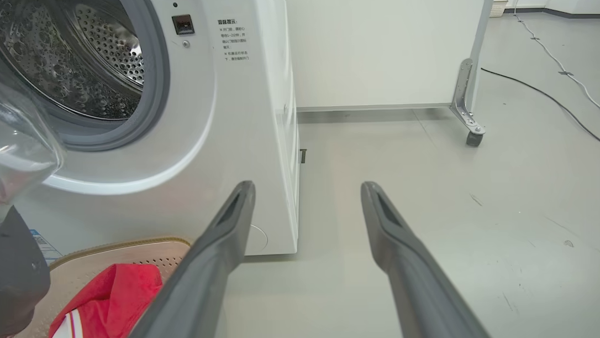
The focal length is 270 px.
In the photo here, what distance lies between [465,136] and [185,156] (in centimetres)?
89.1

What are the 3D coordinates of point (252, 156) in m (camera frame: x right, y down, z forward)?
(-0.070, -0.018, 0.400)

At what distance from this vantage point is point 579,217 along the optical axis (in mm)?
605

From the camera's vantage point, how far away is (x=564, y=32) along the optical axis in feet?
6.183

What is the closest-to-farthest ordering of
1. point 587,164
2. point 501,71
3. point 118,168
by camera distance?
point 118,168 < point 587,164 < point 501,71

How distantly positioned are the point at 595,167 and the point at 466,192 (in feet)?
1.377

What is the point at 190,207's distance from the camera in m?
0.454

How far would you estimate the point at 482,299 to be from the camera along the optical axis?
0.474m

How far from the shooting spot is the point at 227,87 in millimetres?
339

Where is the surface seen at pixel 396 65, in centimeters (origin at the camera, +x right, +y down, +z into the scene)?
(30.3, -32.7, 87.7)

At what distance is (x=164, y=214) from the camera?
0.464m

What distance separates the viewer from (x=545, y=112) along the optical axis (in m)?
1.015

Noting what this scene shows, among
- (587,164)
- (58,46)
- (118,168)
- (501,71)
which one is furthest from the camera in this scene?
(501,71)

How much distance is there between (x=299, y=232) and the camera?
0.629 metres

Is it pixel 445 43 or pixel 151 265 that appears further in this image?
pixel 445 43

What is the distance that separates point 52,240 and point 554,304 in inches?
37.46

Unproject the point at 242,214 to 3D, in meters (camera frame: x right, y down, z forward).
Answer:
(-0.020, 0.015, 0.091)

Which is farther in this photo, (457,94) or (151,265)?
(457,94)

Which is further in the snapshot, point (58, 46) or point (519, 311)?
point (58, 46)

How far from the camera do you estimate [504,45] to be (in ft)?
5.605

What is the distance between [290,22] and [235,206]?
845mm

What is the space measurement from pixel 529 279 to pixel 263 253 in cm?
51.6

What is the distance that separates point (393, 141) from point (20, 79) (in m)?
0.913
